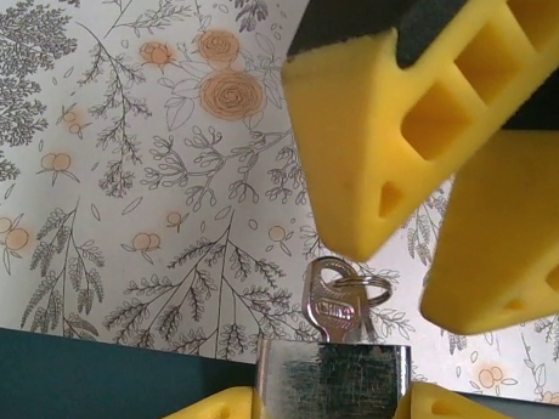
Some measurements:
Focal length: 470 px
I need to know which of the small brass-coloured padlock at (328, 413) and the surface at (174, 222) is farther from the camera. The surface at (174, 222) is deeper.
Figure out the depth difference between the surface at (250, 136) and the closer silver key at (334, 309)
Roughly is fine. I'd say 19 centimetres.
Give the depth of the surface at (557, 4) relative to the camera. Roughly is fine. About 7 centimetres from the camera.
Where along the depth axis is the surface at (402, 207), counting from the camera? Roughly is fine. Somewhere near 8 centimetres.
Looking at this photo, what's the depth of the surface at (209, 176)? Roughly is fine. 27 centimetres, roughly.
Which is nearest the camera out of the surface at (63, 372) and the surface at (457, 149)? The surface at (457, 149) is nearer.
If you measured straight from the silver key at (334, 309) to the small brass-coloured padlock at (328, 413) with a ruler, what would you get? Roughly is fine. roughly 2 centimetres
